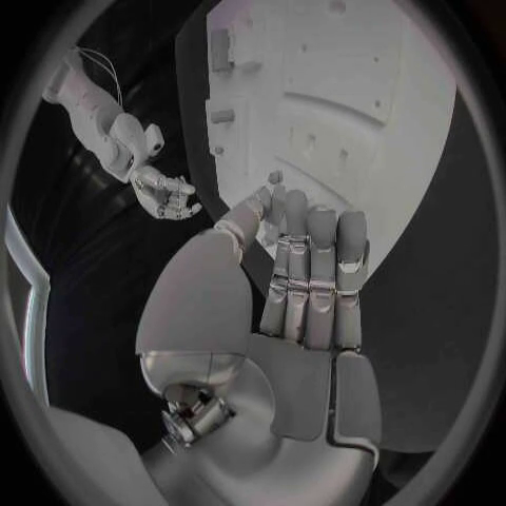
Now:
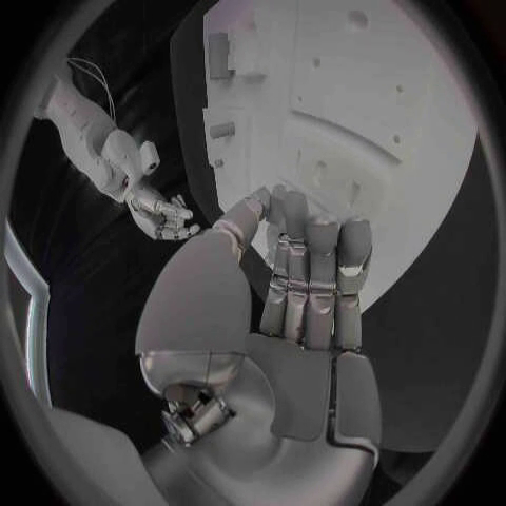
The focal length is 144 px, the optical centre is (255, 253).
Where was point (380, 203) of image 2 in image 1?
[367, 168]
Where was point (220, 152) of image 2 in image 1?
[221, 139]
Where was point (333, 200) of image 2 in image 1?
[324, 171]
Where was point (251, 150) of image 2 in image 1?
[249, 133]
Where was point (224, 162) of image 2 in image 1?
[224, 150]
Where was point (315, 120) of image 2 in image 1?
[305, 99]
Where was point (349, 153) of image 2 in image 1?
[336, 124]
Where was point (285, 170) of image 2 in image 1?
[279, 148]
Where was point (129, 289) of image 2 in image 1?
[129, 280]
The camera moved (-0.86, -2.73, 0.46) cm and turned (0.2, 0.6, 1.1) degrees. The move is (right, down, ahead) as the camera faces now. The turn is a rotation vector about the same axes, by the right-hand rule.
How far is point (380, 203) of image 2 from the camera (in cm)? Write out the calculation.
In image 1: (367, 168)
Lens distortion: too large to triangulate
Depth by eye: about 9.1 cm
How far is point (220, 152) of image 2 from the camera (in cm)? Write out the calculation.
In image 1: (221, 139)
Lens distortion: too large to triangulate
Depth by eye: about 24.7 cm
